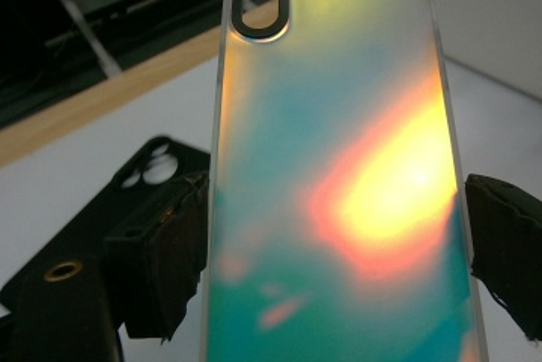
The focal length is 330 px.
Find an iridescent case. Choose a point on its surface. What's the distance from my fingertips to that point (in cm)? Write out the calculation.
Where the fingertips would meet: at (333, 202), depth: about 11.4 cm
Iridescent case: at (339, 285), depth: about 8.4 cm
Forward = object depth - fingertip depth = 8.4 - 11.4 = -3.0 cm
Right of the fingertips: about -0.1 cm
Down from the fingertips: about 1.9 cm
Distance = sqrt(forward^2 + right^2 + down^2) = sqrt((-3.0)^2 + (-0.1)^2 + 1.9^2) = 3.6 cm
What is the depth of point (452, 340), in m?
0.081
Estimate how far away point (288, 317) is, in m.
0.083
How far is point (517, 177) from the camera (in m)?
0.242
